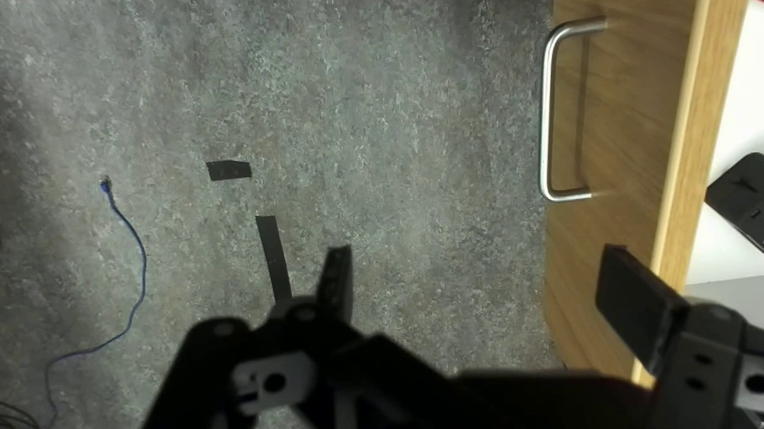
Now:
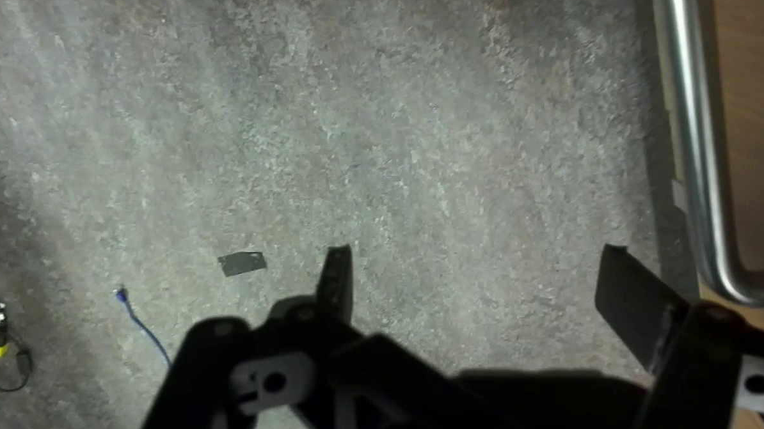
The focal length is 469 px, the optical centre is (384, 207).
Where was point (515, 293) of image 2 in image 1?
[458, 222]
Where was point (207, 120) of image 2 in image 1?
[217, 34]
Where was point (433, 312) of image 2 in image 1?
[389, 231]
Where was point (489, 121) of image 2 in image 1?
[464, 79]
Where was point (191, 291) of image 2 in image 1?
[175, 190]
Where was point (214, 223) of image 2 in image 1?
[208, 131]
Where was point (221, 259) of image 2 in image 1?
[210, 164]
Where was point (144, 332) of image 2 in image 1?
[123, 223]
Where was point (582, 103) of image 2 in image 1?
[538, 77]
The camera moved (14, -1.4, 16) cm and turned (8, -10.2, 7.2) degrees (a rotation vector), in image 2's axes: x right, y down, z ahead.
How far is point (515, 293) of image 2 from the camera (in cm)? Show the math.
In image 1: (458, 222)
Lens distortion: small
Corrected for the turn = (458, 222) rotated by (-8, 10.2, -7.2) degrees = (554, 275)
Shift in x = 554 − 515 = 39 px
Pixels from centre = 554 − 384 = 170 px
Depth = (focal length × move right − pixels from centre × move ahead) ÷ shift = (469 × 14 − 170 × 16) ÷ 39 = (6566 − 2720) ÷ 39 = 3846 ÷ 39 = 98.6 cm
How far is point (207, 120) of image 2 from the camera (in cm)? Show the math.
In image 1: (217, 34)
Lens distortion: small
Corrected for the turn = (217, 34) rotated by (-8, 10.2, -7.2) degrees = (296, 127)
Shift in x = 296 − 207 = 89 px
Pixels from centre = 296 − 384 = -88 px
Depth = (focal length × move right − pixels from centre × move ahead) ÷ shift = (469 × 14 − (-88) × 16) ÷ 89 = (6566 − (-1408)) ÷ 89 = 7974 ÷ 89 = 89.6 cm
